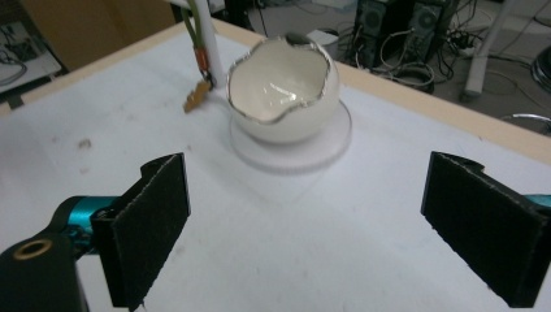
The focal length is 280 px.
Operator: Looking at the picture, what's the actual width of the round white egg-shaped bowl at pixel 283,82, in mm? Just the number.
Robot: 129
